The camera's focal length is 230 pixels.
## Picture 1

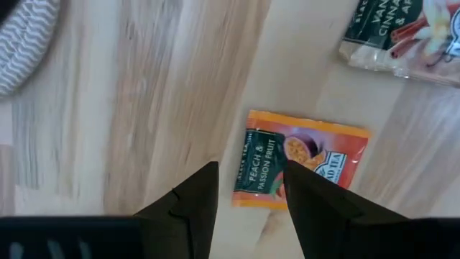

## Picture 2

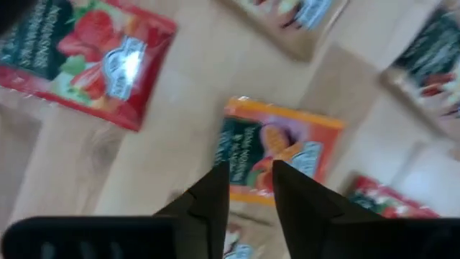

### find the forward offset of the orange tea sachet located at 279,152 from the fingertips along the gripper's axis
40 mm

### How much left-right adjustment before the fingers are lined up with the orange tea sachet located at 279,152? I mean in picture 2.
right by 21 mm

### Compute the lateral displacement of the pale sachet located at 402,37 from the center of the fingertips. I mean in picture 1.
right by 81 mm

